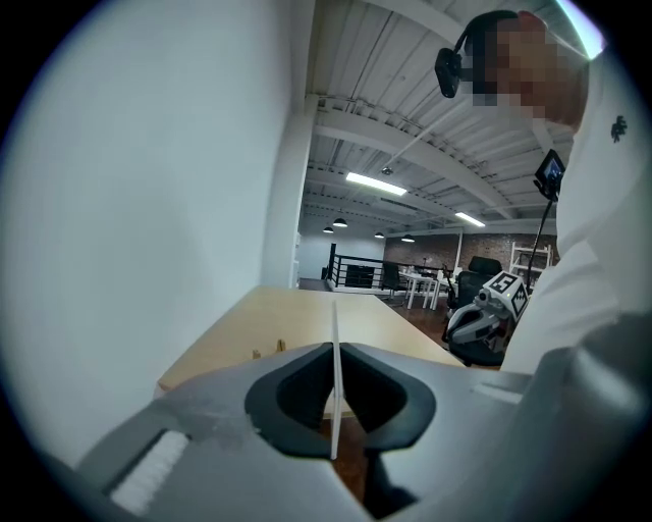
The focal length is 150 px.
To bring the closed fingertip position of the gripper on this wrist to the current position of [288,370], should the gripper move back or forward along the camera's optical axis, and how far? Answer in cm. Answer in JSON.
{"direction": "back", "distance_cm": 4.1}

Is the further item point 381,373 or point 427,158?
point 427,158

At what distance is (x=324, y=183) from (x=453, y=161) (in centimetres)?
272.0

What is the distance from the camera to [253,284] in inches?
42.41

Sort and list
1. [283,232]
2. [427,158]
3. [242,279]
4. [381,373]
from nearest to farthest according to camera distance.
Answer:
[381,373] < [242,279] < [283,232] < [427,158]

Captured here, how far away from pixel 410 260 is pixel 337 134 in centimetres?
473.2

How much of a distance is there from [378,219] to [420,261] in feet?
6.780

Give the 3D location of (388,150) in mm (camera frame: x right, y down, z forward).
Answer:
(835, -1564, 1787)

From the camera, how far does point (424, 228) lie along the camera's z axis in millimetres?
4872

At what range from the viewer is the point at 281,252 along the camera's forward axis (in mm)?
1457

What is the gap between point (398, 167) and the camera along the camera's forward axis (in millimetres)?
2616

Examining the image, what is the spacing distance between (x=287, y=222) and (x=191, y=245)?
3.646 ft

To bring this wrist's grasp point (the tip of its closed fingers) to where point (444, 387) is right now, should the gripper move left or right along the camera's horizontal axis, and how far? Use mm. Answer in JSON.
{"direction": "right", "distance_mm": 45}

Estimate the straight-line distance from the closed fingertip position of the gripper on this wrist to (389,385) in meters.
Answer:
0.054

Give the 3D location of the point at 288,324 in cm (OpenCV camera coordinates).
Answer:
(-18.1, 28.3, 66.1)

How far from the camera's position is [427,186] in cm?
296.0

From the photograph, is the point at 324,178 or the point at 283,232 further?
the point at 324,178

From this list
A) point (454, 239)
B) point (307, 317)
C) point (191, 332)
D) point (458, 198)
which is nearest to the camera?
point (191, 332)

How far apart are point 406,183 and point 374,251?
2317 millimetres

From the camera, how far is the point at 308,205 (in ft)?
14.893

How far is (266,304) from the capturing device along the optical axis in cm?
83.7

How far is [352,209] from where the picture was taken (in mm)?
4665

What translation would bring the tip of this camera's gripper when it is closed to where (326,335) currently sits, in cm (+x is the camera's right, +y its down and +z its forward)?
(-1.7, 25.9, 50.7)

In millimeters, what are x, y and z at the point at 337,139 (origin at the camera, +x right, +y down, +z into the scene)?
(151, -2052, 2155)

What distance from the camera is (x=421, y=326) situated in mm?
2292

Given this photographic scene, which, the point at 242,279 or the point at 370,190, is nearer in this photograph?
the point at 242,279

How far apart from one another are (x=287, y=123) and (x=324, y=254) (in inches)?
144.87
